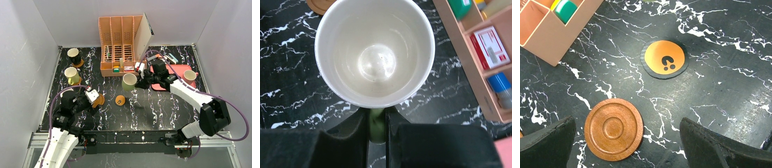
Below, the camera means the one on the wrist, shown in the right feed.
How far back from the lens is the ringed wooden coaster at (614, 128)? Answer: around 311 millimeters
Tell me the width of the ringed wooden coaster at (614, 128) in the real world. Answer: around 108 millimeters
